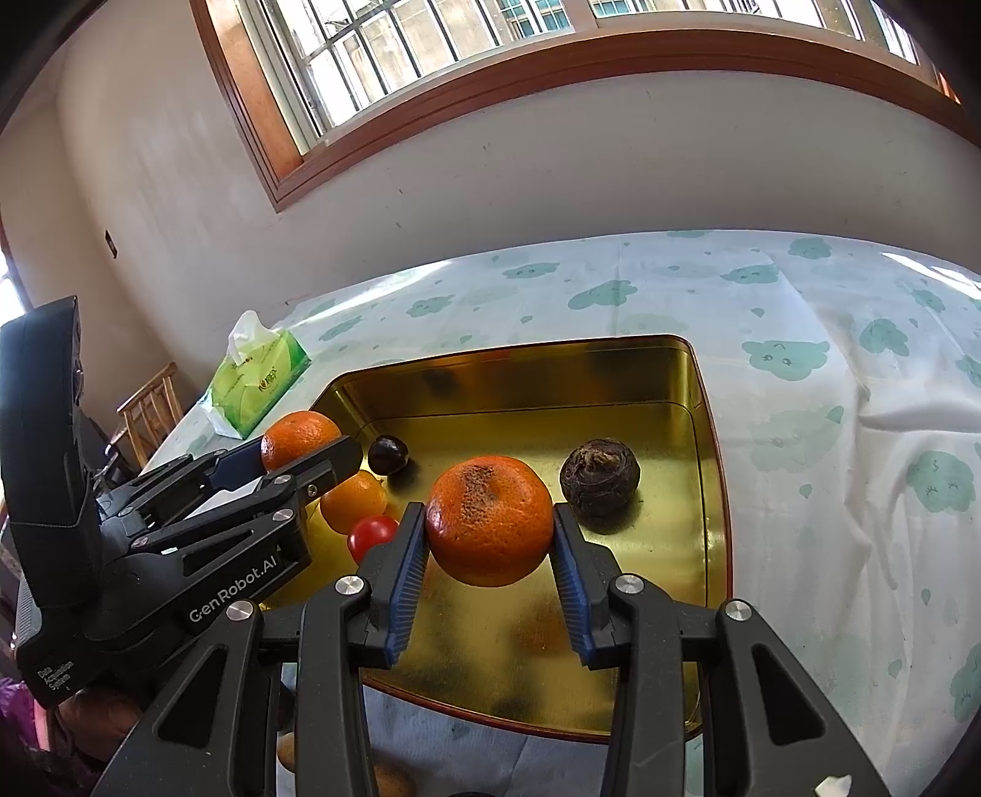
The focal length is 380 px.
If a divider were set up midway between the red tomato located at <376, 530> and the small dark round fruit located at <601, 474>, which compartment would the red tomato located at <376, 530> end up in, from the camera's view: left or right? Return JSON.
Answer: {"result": "left"}
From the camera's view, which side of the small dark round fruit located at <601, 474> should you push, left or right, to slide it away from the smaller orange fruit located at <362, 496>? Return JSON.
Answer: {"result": "left"}
